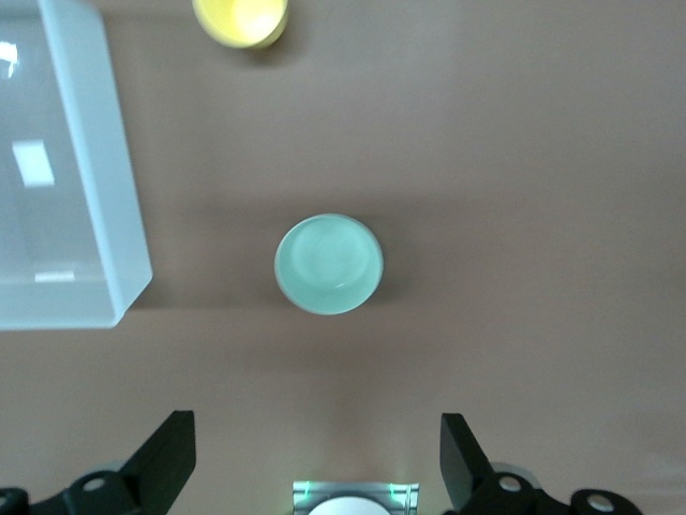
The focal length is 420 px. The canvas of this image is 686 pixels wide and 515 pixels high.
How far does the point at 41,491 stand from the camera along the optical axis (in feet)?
2.185

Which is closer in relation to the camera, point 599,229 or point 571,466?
point 599,229

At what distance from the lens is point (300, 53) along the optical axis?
1.431ft

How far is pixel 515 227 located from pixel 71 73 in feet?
1.601

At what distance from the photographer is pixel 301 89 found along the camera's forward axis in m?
0.449

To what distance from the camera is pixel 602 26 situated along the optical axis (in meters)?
0.424

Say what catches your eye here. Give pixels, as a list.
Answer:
- empty clear plastic bin (107, 204)

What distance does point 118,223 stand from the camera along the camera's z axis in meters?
0.442

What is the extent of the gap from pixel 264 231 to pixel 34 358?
384 millimetres

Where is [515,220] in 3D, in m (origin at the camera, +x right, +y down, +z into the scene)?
(0.204, -0.050, 0.502)

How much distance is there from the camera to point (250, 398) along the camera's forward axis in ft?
1.968

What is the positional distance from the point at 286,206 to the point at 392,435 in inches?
14.85

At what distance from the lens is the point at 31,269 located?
1.724ft

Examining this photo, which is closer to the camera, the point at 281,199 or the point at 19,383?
the point at 281,199

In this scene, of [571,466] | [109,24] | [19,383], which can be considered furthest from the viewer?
[571,466]

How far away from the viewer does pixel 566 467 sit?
2.102ft

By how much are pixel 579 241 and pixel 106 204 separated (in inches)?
21.31

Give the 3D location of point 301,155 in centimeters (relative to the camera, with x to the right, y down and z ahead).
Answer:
(-5.1, -12.2, 47.5)
